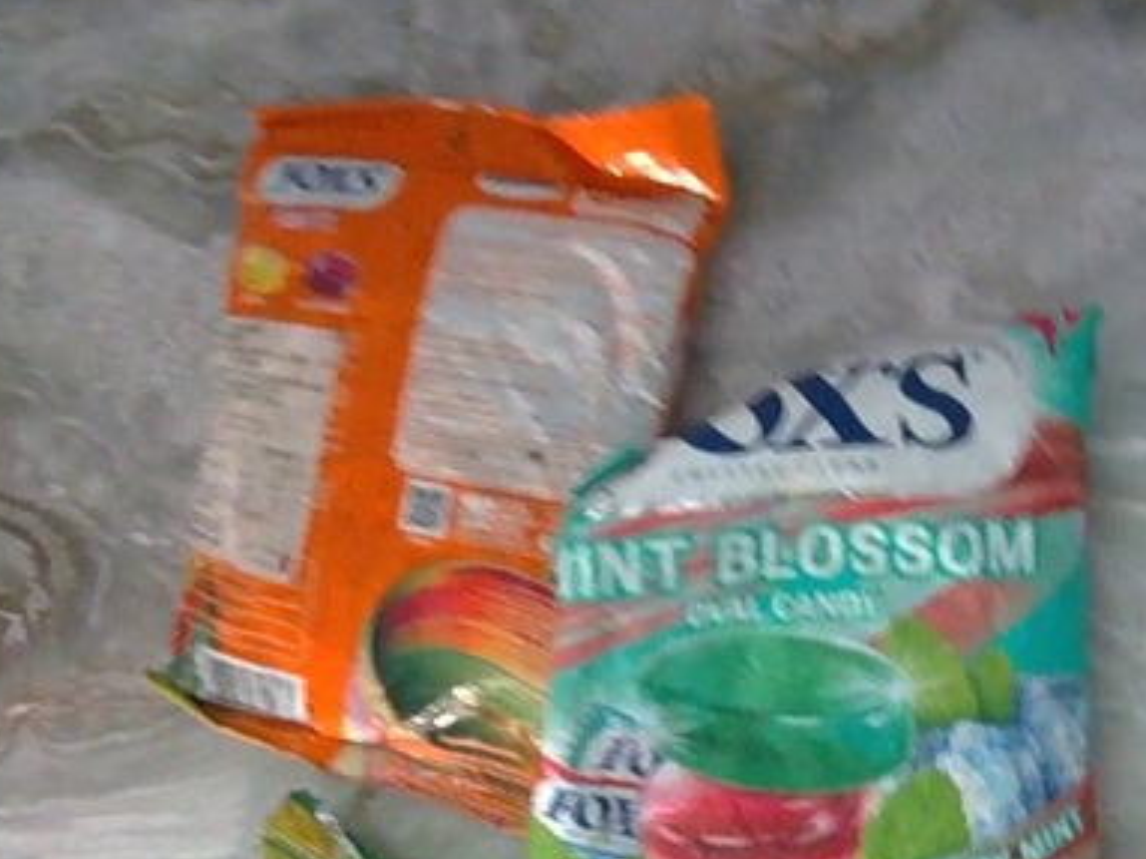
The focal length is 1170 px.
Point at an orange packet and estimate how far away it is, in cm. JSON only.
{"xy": [423, 399], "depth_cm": 26.1}
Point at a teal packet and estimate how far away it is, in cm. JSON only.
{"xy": [815, 698], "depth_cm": 22.0}
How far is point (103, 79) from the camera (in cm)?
33.1
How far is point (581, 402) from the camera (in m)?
0.26
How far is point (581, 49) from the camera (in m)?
0.28
